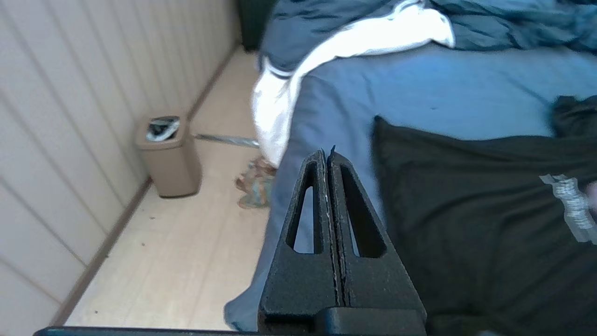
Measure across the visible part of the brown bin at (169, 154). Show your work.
Real size: about 18.5 cm
Opposite edges: (145, 161), (195, 148)
Apparent size = sqrt((195 - 145)^2 + (161 - 148)^2) = 52 px
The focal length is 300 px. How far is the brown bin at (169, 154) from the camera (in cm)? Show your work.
Depth = focal length * real size / apparent size = 300 * 18.5 / 52 = 106.7 cm
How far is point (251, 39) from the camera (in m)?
2.06
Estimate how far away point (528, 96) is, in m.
0.75
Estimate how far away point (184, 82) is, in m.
1.50
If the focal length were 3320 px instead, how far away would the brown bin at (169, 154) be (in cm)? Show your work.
Depth = focal length * real size / apparent size = 3320 * 18.5 / 52 = 1181.2 cm
